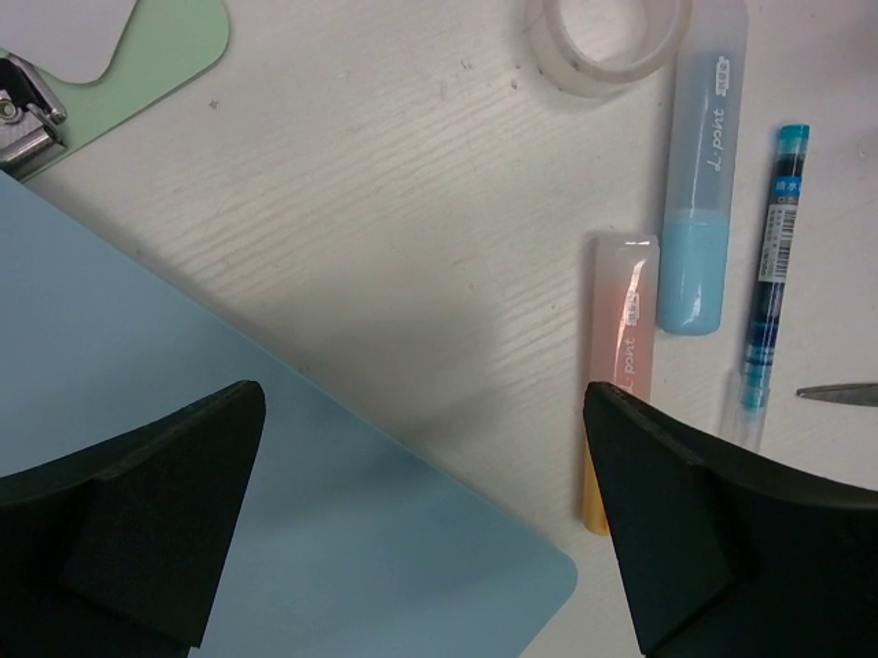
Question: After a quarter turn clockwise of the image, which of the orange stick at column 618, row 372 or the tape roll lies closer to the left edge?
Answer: the orange stick

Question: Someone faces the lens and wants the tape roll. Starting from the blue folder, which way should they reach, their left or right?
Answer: left

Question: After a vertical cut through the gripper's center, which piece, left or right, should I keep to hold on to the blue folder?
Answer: left

